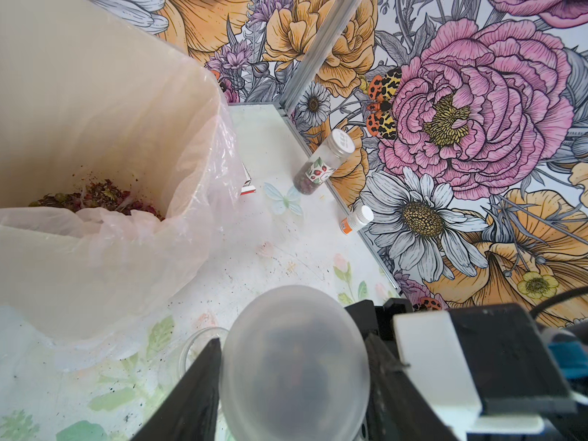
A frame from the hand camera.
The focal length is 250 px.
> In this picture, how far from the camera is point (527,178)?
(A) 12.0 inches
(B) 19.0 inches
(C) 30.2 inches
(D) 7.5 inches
(B)
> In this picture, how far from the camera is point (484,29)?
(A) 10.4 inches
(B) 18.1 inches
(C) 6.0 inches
(B)
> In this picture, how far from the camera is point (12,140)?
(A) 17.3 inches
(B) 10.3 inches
(B)
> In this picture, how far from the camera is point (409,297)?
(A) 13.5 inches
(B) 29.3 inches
(B)
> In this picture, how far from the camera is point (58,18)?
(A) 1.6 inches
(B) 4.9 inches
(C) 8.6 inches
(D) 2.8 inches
(C)
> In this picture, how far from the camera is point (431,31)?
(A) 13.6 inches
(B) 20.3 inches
(B)
